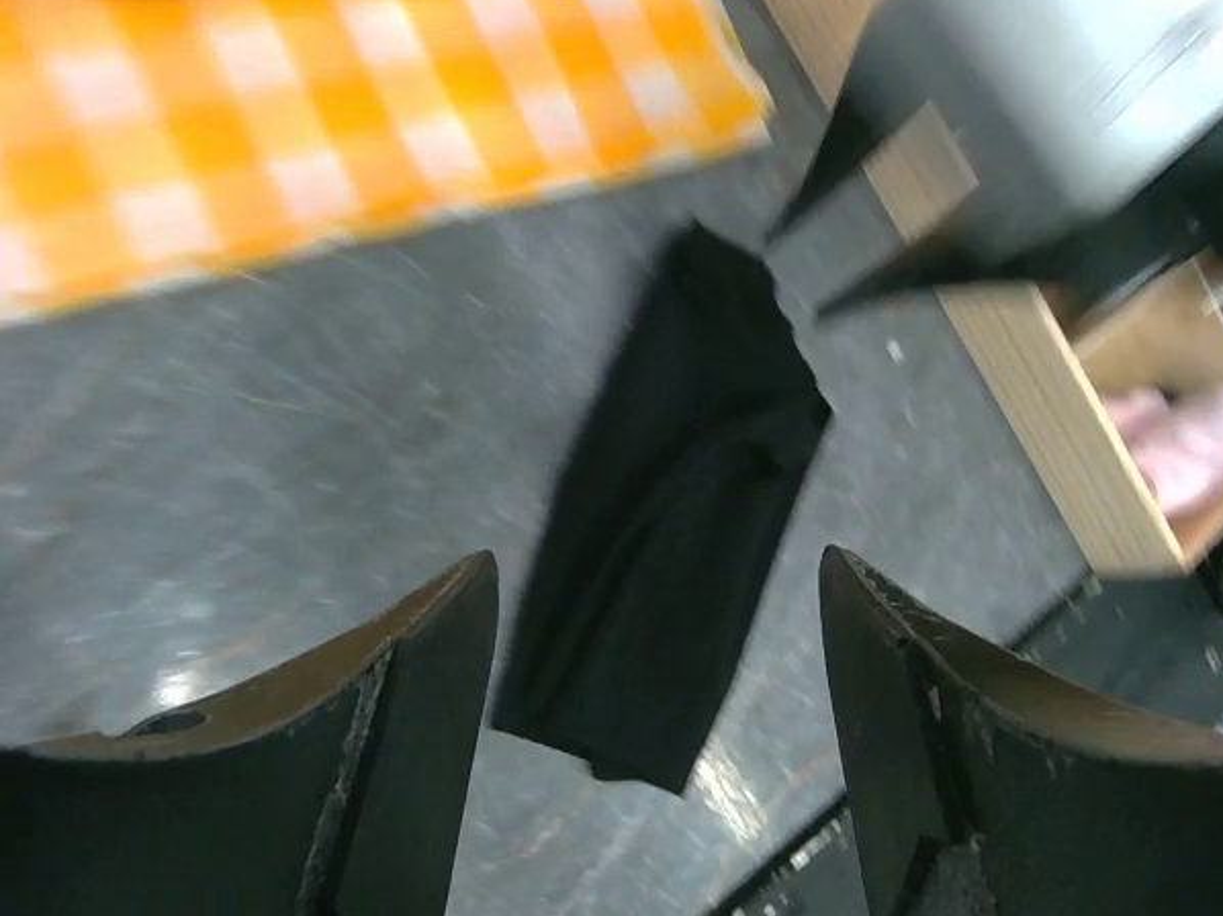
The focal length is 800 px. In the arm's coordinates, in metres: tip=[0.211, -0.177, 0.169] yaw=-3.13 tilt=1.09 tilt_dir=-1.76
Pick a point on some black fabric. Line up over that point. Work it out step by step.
Black fabric: pixel (692, 452)
Where the gripper would land: (503, 589)
Gap right in the picture ≈ 0.075 m
Gap up in the picture ≈ 0.056 m
Picture right, in the arm's axes = (cos(yaw), sin(yaw)) = (cos(-3.13), sin(-3.13)) = (-1.000, -0.012)
Picture up, in the arm's axes = (-sin(yaw), cos(yaw)) = (0.012, -1.000)
Move = gap right · picture right + gap up · picture up = 0.075 · (-1.000, -0.012) + 0.056 · (0.012, -1.000) = (-0.074, -0.057) m
Target = tip + move = (0.211, -0.177) + (-0.074, -0.057) = (0.137, -0.234) m
Distance to move = √((-0.074)² + (-0.057)²) = 0.093 m
Lined up before moving (within 0.02 m)? 0.093 ≥ 0.02, so no
